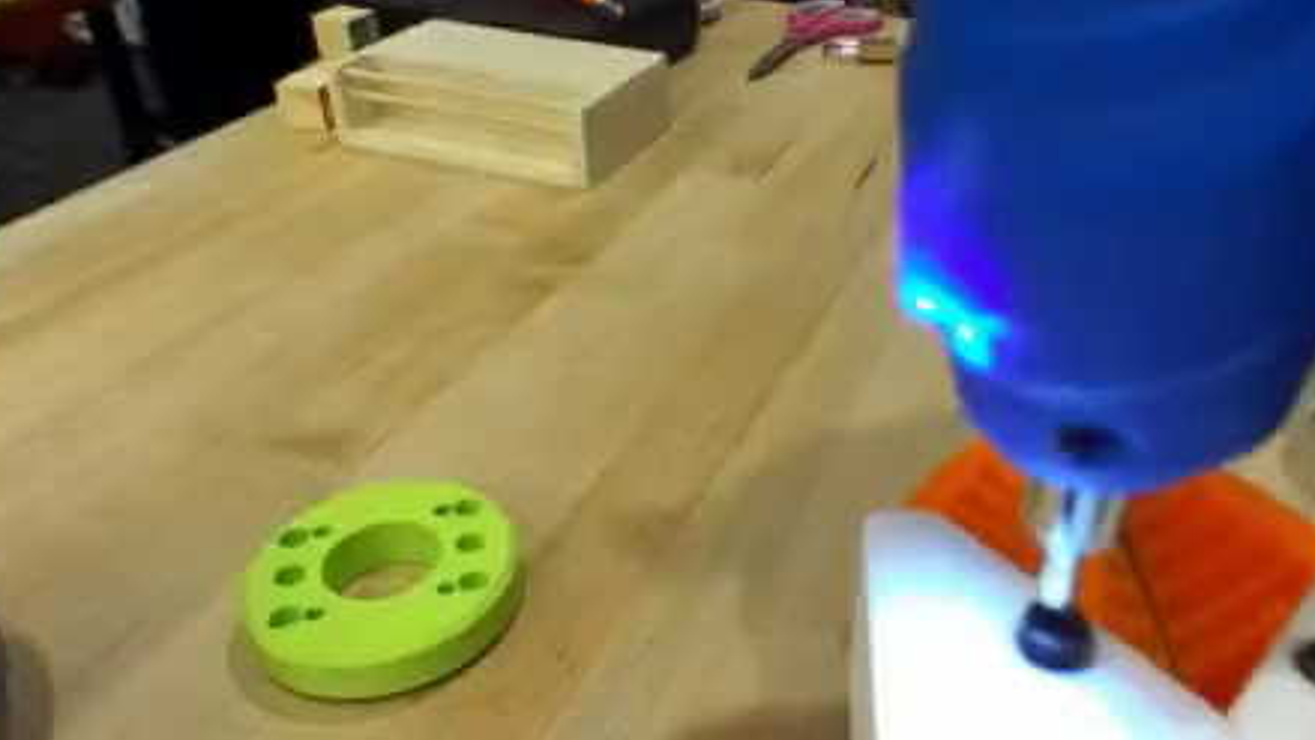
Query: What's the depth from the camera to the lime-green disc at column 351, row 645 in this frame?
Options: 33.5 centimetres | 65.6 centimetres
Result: 33.5 centimetres
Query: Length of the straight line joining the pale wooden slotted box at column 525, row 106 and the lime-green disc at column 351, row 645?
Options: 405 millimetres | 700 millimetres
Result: 405 millimetres
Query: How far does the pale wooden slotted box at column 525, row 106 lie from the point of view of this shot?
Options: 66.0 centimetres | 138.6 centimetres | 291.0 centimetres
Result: 66.0 centimetres
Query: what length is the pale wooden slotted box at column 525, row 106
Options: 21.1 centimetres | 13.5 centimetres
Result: 21.1 centimetres
